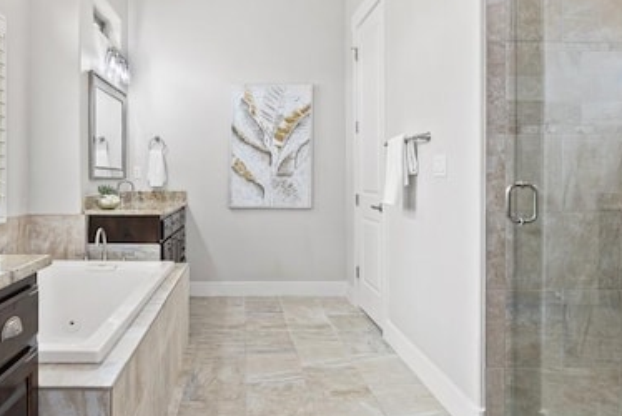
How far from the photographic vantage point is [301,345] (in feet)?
12.5

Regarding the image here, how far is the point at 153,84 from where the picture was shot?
504 centimetres

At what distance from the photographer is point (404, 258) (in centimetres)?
349

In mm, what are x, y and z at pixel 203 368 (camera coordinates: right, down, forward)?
(-600, 886, 3268)

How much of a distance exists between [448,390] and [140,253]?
6.57ft

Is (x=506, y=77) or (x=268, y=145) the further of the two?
(x=268, y=145)

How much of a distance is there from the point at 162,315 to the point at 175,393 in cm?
49

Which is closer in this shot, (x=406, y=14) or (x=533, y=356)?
(x=533, y=356)

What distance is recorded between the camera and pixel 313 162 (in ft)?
17.3

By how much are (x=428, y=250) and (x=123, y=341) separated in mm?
1635

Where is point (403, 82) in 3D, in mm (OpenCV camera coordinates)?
(529, -736, 3498)

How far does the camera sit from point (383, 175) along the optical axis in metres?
4.09

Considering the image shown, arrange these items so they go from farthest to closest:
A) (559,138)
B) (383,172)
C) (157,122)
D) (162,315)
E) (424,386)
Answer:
(157,122) → (383,172) → (424,386) → (162,315) → (559,138)

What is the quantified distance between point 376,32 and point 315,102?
1167mm

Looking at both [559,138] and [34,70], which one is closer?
[559,138]

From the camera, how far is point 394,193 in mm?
3423

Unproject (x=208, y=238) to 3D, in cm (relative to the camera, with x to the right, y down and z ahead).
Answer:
(-91, 27, 518)

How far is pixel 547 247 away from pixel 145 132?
3695 mm

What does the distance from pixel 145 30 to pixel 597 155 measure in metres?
4.06

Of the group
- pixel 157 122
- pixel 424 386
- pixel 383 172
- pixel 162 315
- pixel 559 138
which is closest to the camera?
pixel 559 138

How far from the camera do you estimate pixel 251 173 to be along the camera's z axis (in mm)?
5172

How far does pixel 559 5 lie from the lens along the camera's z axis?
219 cm

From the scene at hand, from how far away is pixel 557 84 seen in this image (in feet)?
7.27
